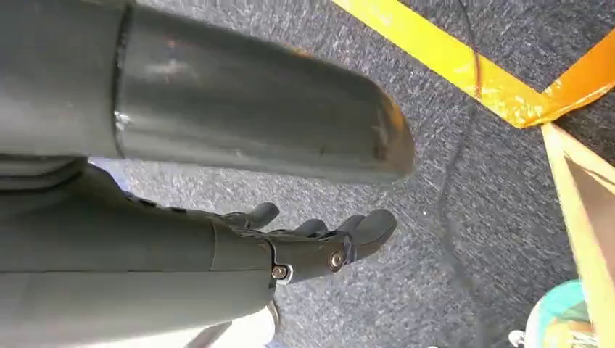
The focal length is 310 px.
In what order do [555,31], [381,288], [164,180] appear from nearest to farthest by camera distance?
[555,31]
[381,288]
[164,180]

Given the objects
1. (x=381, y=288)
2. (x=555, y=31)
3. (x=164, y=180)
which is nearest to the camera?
(x=555, y=31)

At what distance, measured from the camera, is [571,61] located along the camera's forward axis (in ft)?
1.490

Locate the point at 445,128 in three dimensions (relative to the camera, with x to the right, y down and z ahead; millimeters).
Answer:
(253, -88, 574)

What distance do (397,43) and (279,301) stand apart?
0.846m

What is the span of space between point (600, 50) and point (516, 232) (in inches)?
12.38

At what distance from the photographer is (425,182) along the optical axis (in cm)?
63.3

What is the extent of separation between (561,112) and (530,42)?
0.116 metres

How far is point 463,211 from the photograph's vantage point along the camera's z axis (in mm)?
613

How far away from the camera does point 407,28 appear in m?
0.546

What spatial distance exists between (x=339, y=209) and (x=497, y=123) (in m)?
0.387

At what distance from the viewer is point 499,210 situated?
1.898ft

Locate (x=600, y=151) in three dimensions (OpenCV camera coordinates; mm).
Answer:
(446, -39, 474)

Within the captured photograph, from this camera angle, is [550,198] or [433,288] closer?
[550,198]

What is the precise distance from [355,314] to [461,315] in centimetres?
28.9

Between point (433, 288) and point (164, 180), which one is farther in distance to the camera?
point (164, 180)

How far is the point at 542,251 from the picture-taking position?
564 mm

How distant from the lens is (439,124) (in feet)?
1.890

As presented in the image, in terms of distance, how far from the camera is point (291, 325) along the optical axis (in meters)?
1.059

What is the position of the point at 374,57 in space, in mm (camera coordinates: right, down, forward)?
(126, -225, 593)

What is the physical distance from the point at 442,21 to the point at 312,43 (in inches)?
9.85

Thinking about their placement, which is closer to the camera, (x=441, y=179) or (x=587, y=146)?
(x=587, y=146)

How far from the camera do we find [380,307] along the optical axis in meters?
0.824
